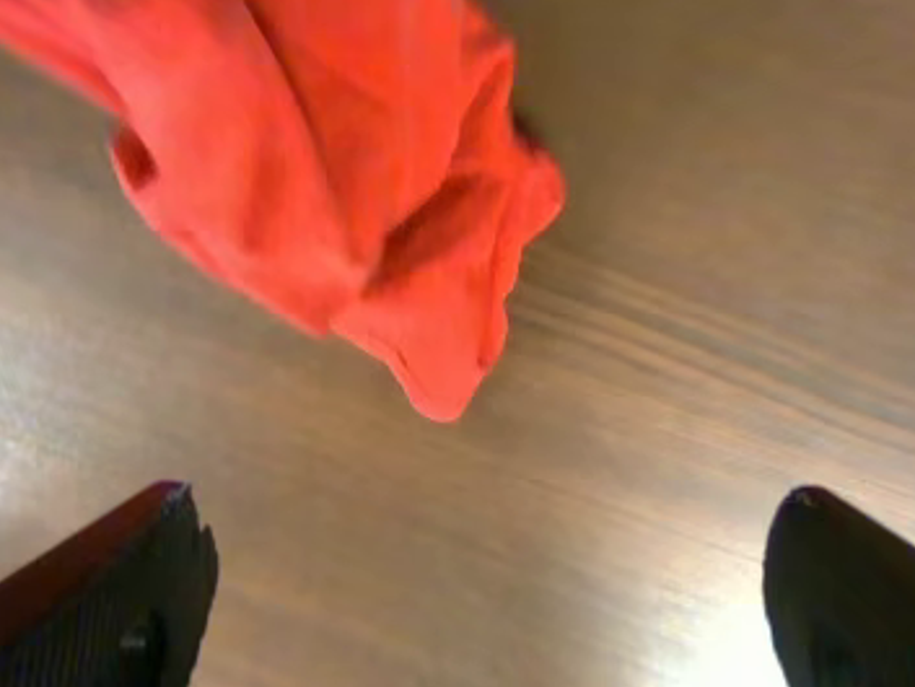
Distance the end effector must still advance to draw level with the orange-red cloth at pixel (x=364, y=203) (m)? 0.250 m
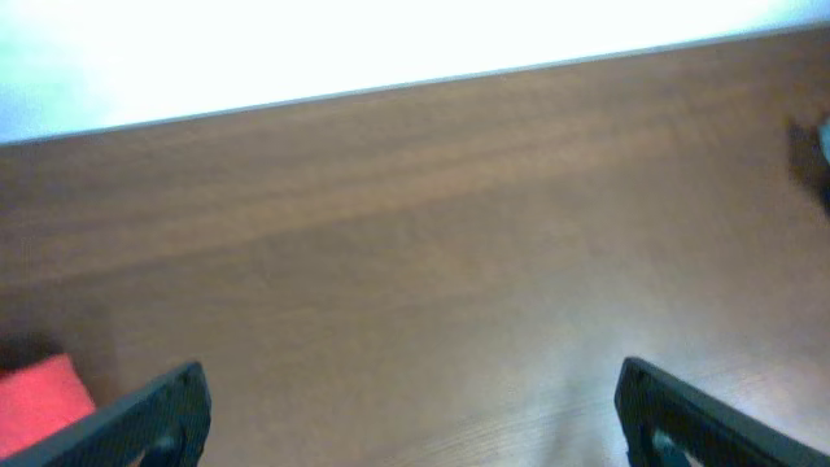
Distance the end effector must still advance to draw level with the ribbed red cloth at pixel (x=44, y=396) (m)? 0.164 m
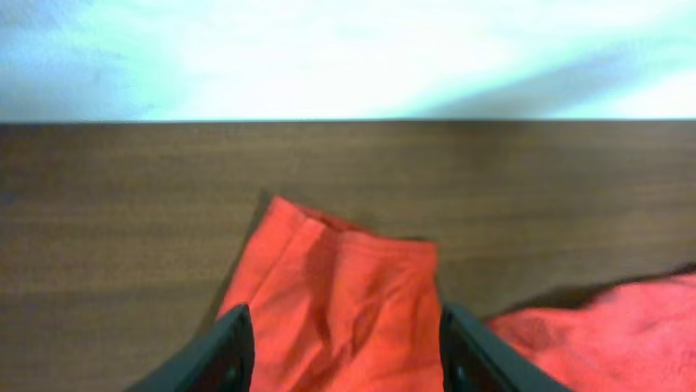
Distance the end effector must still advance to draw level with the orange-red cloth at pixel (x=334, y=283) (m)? 0.170 m
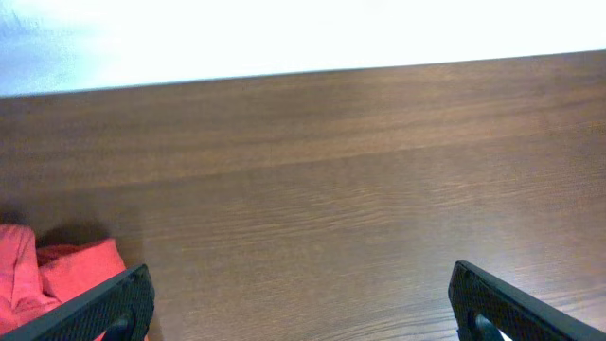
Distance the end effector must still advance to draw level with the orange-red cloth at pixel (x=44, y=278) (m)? 0.177 m
